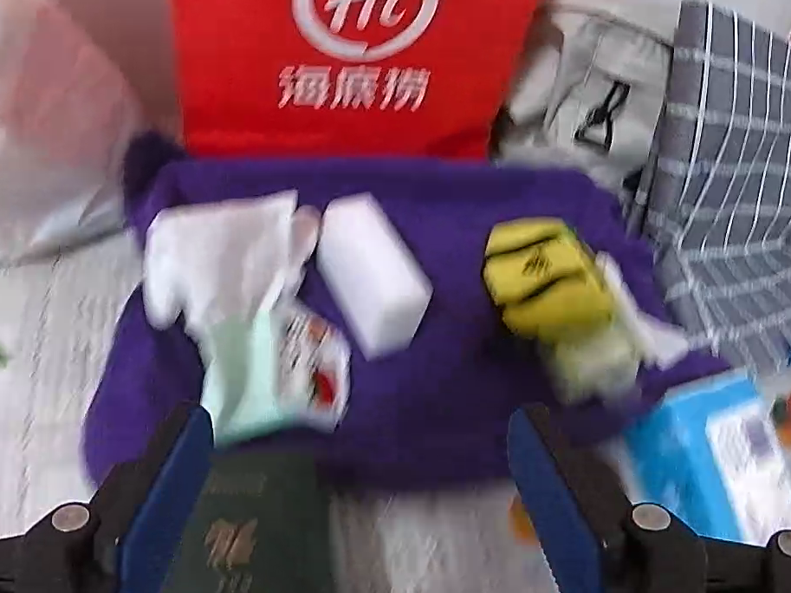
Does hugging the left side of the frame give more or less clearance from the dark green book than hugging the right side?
less
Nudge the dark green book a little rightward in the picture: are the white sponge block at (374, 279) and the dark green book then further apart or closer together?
closer together
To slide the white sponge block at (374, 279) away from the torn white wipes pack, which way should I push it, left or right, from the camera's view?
right
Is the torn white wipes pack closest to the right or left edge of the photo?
left
